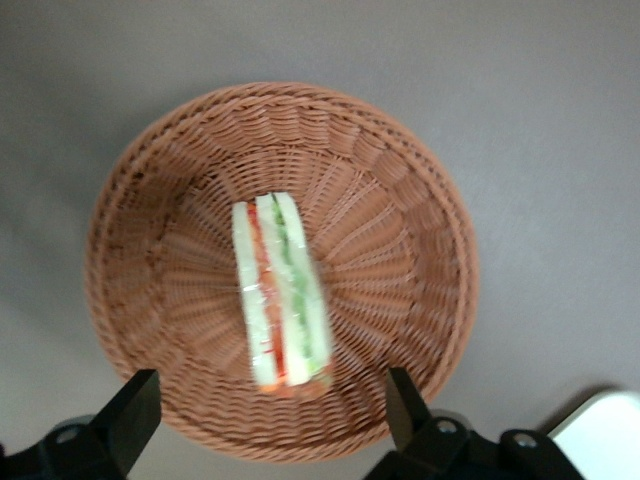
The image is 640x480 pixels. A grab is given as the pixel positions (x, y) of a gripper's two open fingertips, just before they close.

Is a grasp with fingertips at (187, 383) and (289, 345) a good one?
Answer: No

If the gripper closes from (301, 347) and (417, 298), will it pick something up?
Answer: No

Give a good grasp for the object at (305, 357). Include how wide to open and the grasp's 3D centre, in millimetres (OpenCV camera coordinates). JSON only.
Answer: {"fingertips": [[234, 359], [349, 313]], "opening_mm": 78, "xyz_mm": [-20, 57, 239]}

